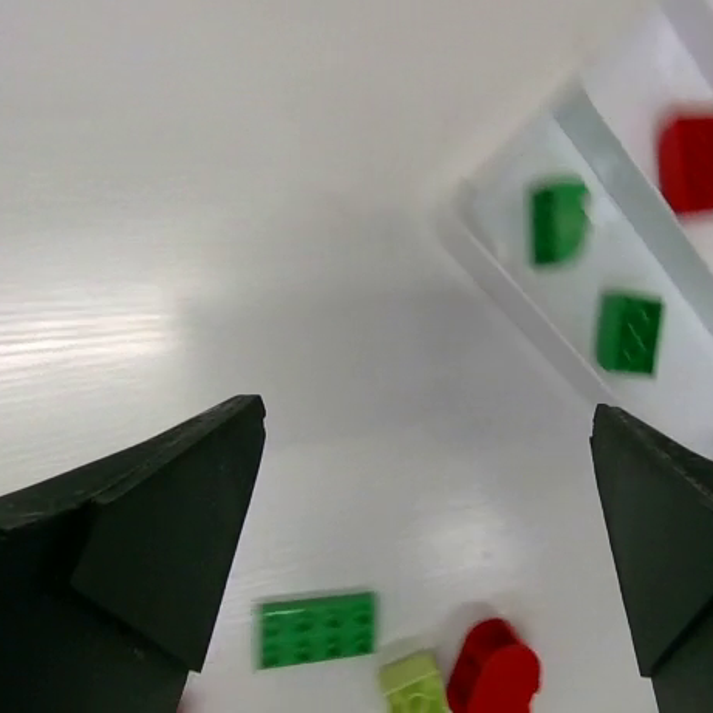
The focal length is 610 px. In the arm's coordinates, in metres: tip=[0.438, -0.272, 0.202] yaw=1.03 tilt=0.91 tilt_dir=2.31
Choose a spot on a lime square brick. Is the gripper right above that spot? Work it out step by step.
Lime square brick: at (412, 685)
Spot straight below the gripper: (319, 369)
Offset right in the image ≈ 0.049 m
Offset up in the image ≈ -0.176 m
Image right, in the arm's axes = (cos(yaw), sin(yaw)) = (cos(1.03), sin(1.03)) = (0.515, 0.857)
Image up, in the arm's axes = (-sin(yaw), cos(yaw)) = (-0.857, 0.515)
Move = offset right × image right + offset up × image up = 0.049 × (0.515, 0.857) + (-0.176) × (-0.857, 0.515) = (0.176, -0.049) m
Target = tip + move = (0.438, -0.272) + (0.176, -0.049) = (0.614, -0.321) m
Length of the move = √(0.176² + (-0.049)²) = 0.183 m
Lined up (within 0.02 m)? 0.183 ≥ 0.02, so no
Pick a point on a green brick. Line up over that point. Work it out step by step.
Green brick: at (322, 628)
Spot straight below the gripper: (319, 369)
Offset right in the image ≈ 0.001 m
Offset up in the image ≈ -0.142 m
Image right, in the arm's axes = (cos(yaw), sin(yaw)) = (cos(1.03), sin(1.03)) = (0.515, 0.857)
Image up, in the arm's axes = (-sin(yaw), cos(yaw)) = (-0.857, 0.515)
Move = offset right × image right + offset up × image up = 0.001 × (0.515, 0.857) + (-0.142) × (-0.857, 0.515) = (0.122, -0.072) m
Target = tip + move = (0.438, -0.272) + (0.122, -0.072) = (0.560, -0.344) m
Length of the move = √(0.122² + (-0.072)²) = 0.142 m
Lined up before moving (within 0.02 m)? 0.142 ≥ 0.02, so no
